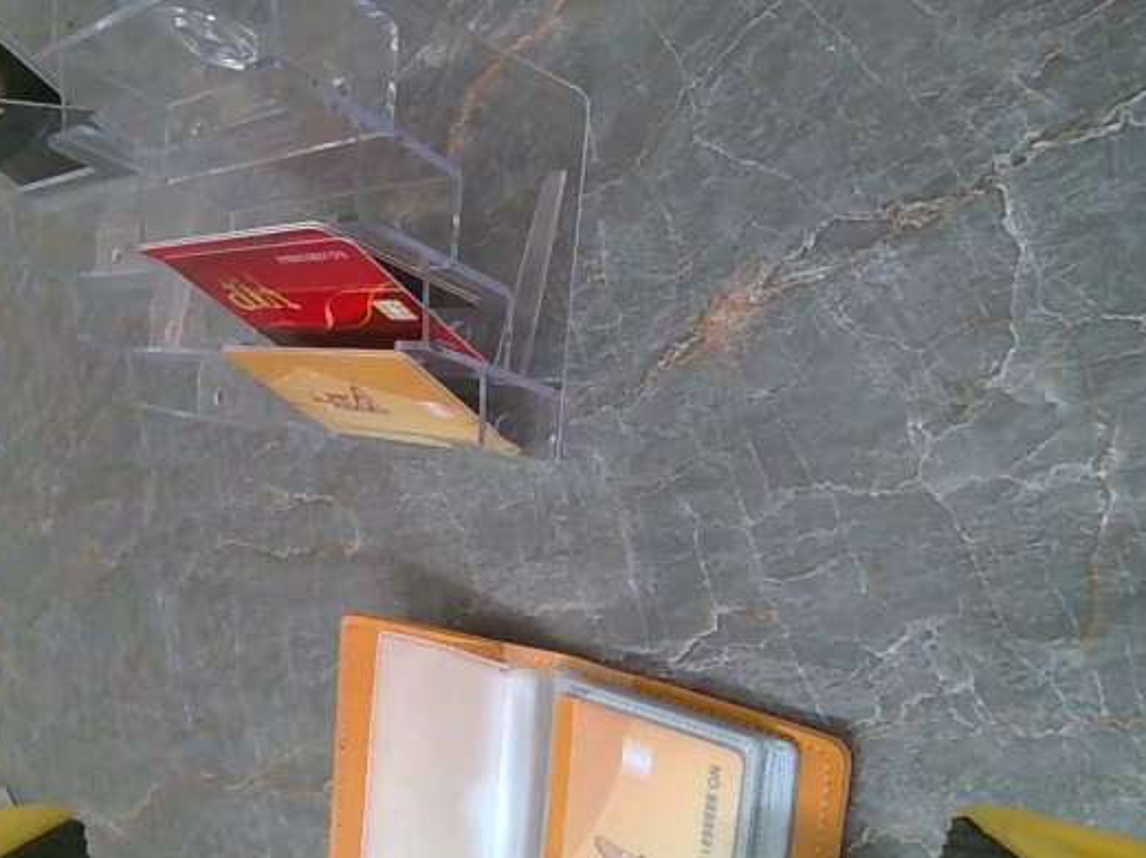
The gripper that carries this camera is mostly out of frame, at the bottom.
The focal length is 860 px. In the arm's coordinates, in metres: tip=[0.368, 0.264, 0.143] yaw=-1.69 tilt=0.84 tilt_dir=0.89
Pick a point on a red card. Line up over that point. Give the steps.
Red card: pixel (295, 280)
Where the gripper would land: (908, 666)
Gap right in the image ≈ -0.130 m
Gap up in the image ≈ 0.091 m
Image right, in the arm's axes = (cos(yaw), sin(yaw)) = (cos(-1.69), sin(-1.69)) = (-0.119, -0.993)
Image up, in the arm's axes = (-sin(yaw), cos(yaw)) = (0.993, -0.119)
Move = gap right × image right + gap up × image up = -0.130 × (-0.119, -0.993) + 0.091 × (0.993, -0.119) = (0.106, 0.118) m
Target = tip + move = (0.368, 0.264) + (0.106, 0.118) = (0.474, 0.382) m
Length of the move = √(0.106² + 0.118²) = 0.159 m
Already lined up (within 0.02 m)? 0.159 ≥ 0.02, so no
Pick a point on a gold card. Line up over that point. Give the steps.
Gold card: pixel (643, 815)
Where the gripper would land: (908, 666)
Gap right in the image ≈ -0.059 m
Gap up in the image ≈ -0.044 m
Image right, in the arm's axes = (cos(yaw), sin(yaw)) = (cos(-1.69), sin(-1.69)) = (-0.119, -0.993)
Image up, in the arm's axes = (-sin(yaw), cos(yaw)) = (0.993, -0.119)
Move = gap right × image right + gap up × image up = -0.059 × (-0.119, -0.993) + (-0.044) × (0.993, -0.119) = (-0.037, 0.064) m
Target = tip + move = (0.368, 0.264) + (-0.037, 0.064) = (0.331, 0.328) m
Length of the move = √((-0.037)² + 0.064²) = 0.074 m
Already lined up (within 0.02 m)? 0.074 ≥ 0.02, so no
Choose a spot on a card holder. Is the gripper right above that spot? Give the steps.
Card holder: pixel (594, 837)
Where the gripper would land: (908, 666)
Gap right in the image ≈ -0.074 m
Gap up in the image ≈ -0.054 m
Image right, in the arm's axes = (cos(yaw), sin(yaw)) = (cos(-1.69), sin(-1.69)) = (-0.119, -0.993)
Image up, in the arm's axes = (-sin(yaw), cos(yaw)) = (0.993, -0.119)
Move = gap right × image right + gap up × image up = -0.074 × (-0.119, -0.993) + (-0.054) × (0.993, -0.119) = (-0.045, 0.080) m
Target = tip + move = (0.368, 0.264) + (-0.045, 0.080) = (0.323, 0.344) m
Length of the move = √((-0.045)² + 0.080²) = 0.092 m
Lined up (within 0.02 m)? 0.092 ≥ 0.02, so no
